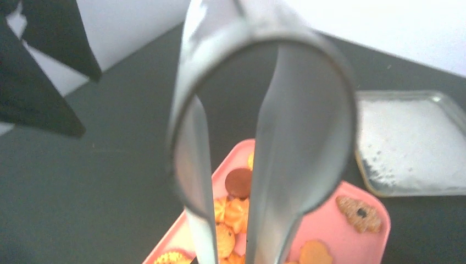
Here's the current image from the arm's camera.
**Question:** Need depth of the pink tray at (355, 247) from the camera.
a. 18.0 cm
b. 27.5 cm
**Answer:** b.

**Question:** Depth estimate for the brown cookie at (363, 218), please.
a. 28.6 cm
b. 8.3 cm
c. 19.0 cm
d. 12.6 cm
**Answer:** a.

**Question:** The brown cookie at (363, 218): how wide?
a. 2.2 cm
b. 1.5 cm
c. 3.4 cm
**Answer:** c.

